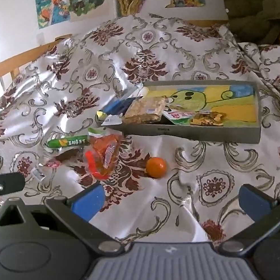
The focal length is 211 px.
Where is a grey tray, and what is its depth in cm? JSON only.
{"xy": [197, 133], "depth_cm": 38.4}
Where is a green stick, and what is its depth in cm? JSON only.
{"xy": [68, 142], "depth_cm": 40.2}
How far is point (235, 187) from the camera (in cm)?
28.5
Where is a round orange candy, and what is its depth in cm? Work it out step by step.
Location: (156, 167)
Edges: (145, 167), (167, 167)
Size in pixels = 167 - 145 = 22 px
Actual size ≈ 3.5 cm
Distance from the camera = focal length · actual size / size in pixels = 211 · 3.5 / 22 = 33.6 cm
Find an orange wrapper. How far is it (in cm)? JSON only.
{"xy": [103, 154], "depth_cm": 36.5}
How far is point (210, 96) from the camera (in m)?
0.556
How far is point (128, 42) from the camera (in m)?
0.765
